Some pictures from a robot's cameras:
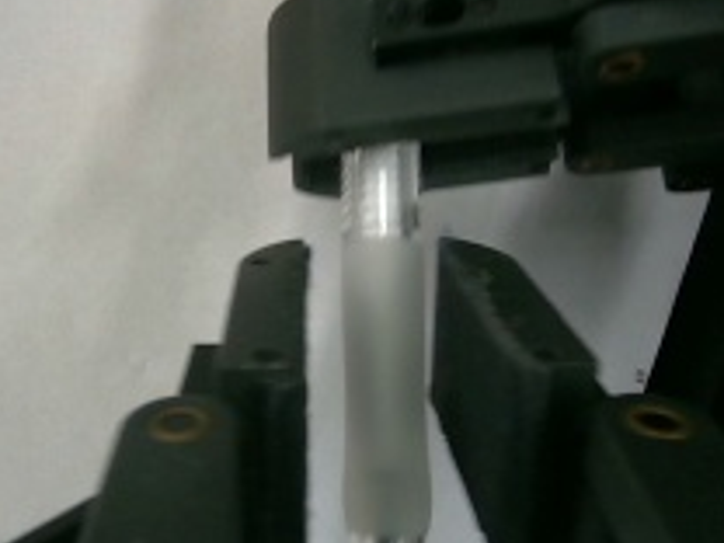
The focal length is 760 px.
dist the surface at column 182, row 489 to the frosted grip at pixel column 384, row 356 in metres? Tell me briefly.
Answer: Looks like 0.042 meters.
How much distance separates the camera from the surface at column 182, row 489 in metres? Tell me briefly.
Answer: Around 0.061 meters.
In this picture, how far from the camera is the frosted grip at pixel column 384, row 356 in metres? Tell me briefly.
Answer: 0.099 meters from the camera.
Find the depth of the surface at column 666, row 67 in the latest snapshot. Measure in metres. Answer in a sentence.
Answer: The camera is 0.101 meters from the surface at column 666, row 67 in the latest snapshot.
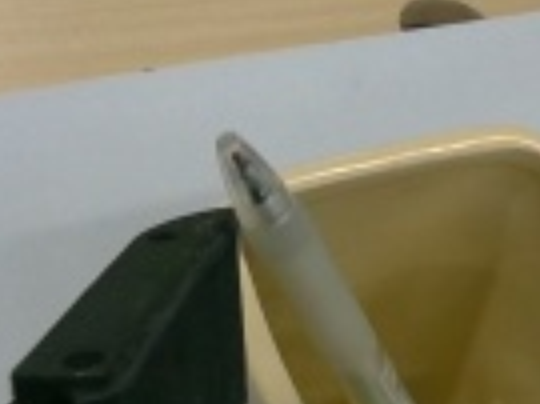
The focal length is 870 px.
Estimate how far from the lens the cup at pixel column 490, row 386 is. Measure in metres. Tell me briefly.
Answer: 0.227 meters, roughly.
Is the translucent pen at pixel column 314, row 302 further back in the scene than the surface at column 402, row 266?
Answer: no
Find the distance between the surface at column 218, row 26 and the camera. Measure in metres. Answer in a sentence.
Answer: Its depth is about 0.381 meters.
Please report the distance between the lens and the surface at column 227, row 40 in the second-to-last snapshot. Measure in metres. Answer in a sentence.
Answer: Its depth is about 0.165 meters.
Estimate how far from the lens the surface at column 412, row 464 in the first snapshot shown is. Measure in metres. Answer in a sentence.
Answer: The depth is 0.100 meters.
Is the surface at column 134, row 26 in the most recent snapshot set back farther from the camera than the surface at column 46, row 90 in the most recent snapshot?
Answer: yes
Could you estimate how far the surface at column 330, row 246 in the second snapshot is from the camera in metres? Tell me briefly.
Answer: Close to 0.180 meters.
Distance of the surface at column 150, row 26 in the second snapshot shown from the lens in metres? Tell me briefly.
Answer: Looks like 0.373 meters.
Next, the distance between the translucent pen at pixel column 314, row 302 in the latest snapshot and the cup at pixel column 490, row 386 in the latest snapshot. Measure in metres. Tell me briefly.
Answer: Looks like 0.091 meters.
